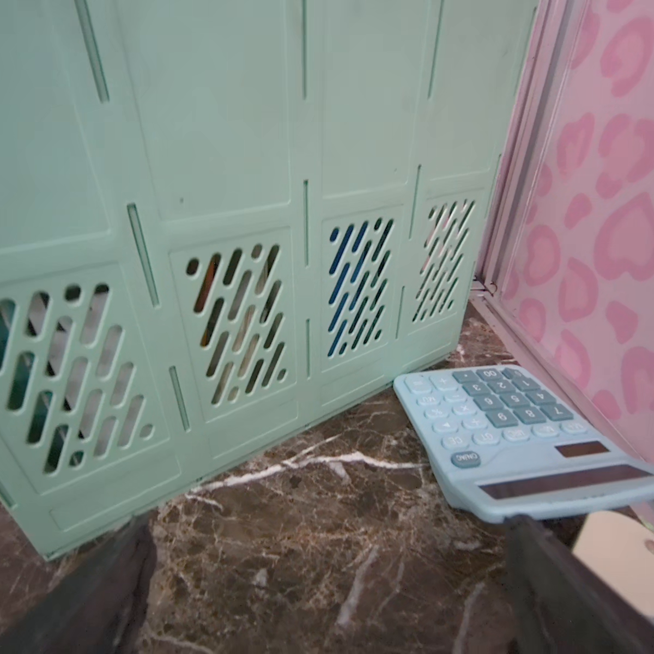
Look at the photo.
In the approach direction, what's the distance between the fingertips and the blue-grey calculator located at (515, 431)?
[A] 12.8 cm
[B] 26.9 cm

A

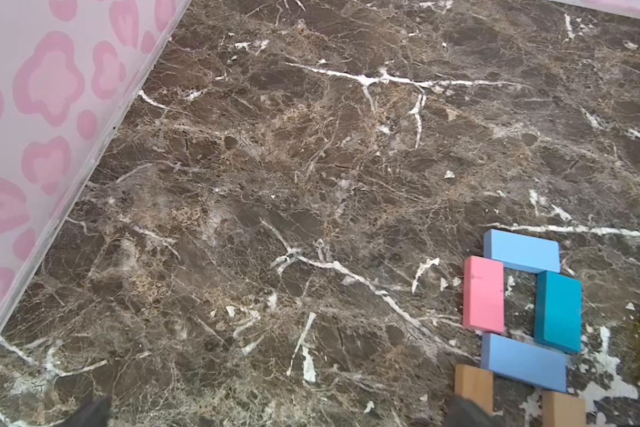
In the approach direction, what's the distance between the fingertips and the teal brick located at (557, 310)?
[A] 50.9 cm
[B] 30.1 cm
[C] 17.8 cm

C

